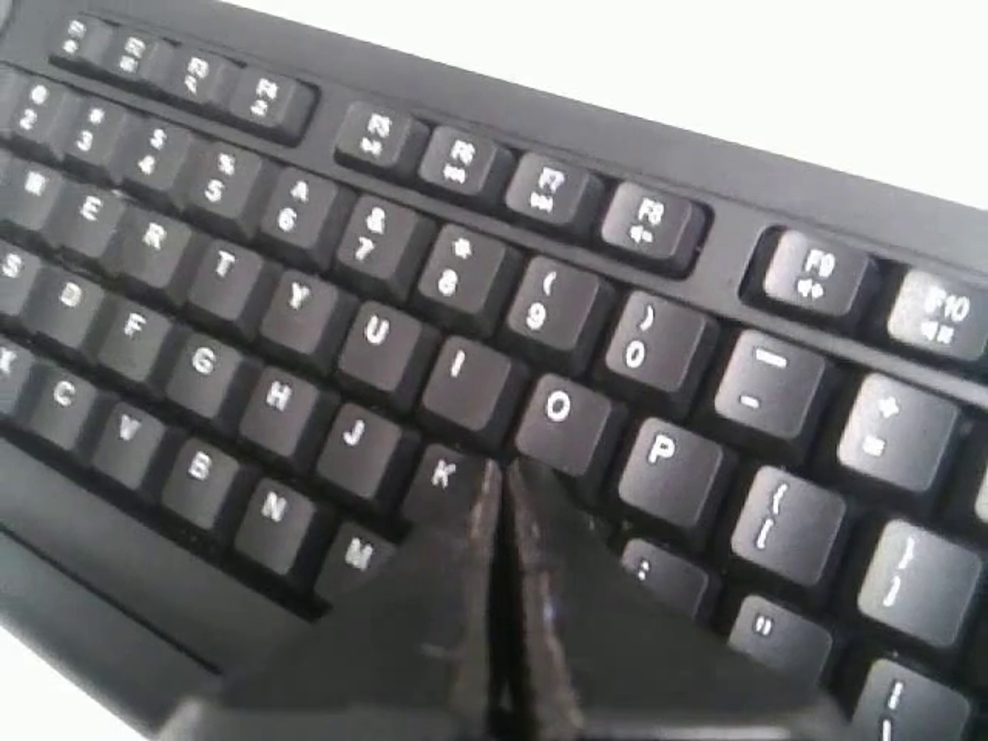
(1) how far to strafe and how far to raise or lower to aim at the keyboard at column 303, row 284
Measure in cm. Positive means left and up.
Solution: 3.9, 3.1
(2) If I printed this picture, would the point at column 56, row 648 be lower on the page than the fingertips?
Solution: yes
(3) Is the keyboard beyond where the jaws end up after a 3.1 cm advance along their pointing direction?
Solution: yes
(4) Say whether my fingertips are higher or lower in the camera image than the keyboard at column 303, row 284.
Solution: lower
